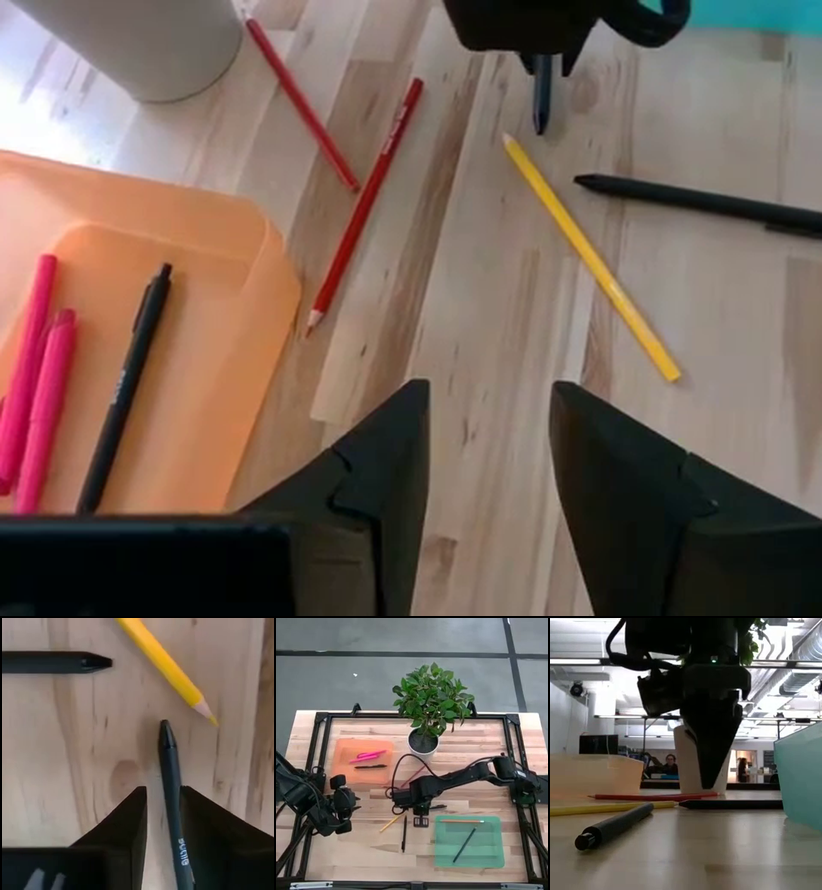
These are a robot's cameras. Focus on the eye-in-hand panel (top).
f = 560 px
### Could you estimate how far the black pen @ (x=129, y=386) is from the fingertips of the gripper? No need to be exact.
I estimate 10 in.

